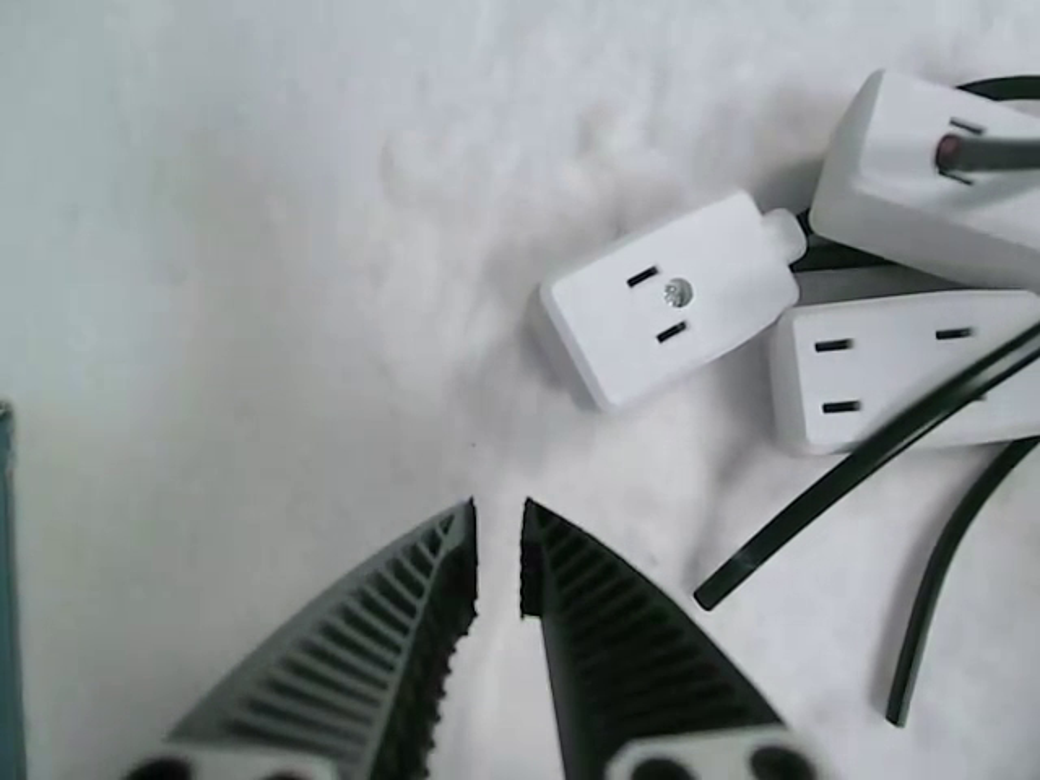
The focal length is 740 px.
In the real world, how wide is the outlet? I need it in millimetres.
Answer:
24 mm
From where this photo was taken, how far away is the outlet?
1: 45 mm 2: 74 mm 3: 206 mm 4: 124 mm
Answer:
4
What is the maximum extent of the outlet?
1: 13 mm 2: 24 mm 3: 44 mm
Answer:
3
